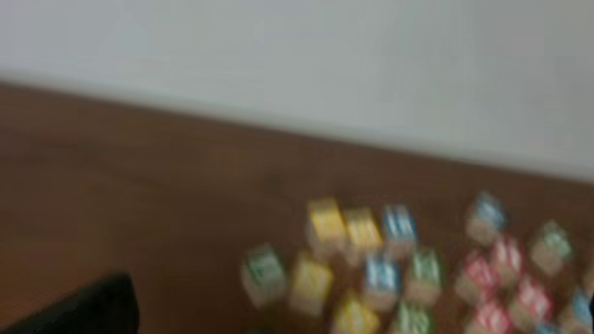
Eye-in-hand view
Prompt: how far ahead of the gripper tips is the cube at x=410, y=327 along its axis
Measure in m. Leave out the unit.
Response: 0.222

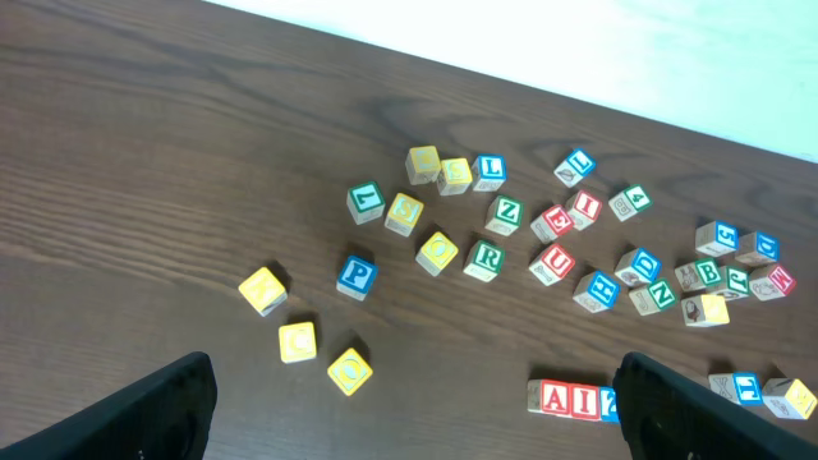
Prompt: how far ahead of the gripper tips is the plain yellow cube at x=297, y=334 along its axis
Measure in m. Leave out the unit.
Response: 0.216

